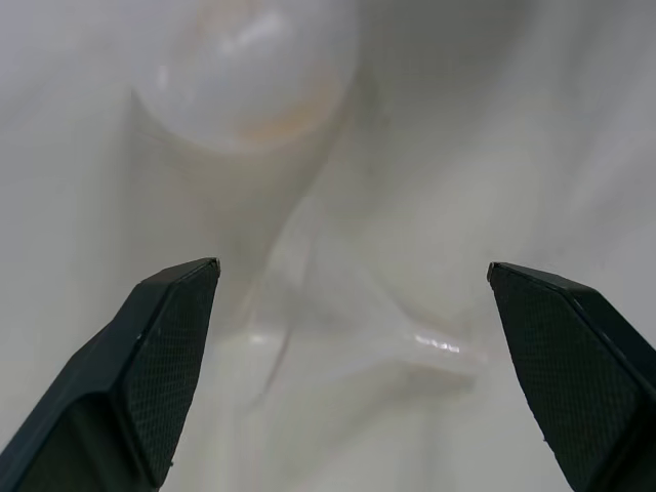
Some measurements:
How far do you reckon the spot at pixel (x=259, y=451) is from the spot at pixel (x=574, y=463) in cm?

Approx. 10.6cm

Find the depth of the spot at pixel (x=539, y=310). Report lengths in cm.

Approx. 8.0cm

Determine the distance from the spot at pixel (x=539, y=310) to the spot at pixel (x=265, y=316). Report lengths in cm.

Approx. 10.1cm

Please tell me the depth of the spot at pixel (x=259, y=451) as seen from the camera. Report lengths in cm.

Approx. 14.3cm

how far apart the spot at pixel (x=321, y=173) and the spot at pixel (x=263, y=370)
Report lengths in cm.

Approx. 8.0cm

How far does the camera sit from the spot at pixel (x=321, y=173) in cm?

Approx. 16.4cm

